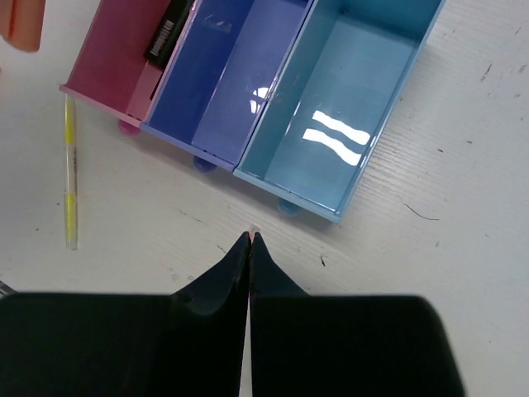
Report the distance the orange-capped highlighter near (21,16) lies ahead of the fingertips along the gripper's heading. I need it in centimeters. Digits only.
11.6

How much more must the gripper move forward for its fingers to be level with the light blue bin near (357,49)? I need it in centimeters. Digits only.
18.5

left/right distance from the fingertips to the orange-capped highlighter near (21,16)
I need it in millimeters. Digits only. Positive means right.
-133

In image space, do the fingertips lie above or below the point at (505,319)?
above

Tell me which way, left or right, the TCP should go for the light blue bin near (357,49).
right

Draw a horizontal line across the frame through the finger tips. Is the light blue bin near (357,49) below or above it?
above

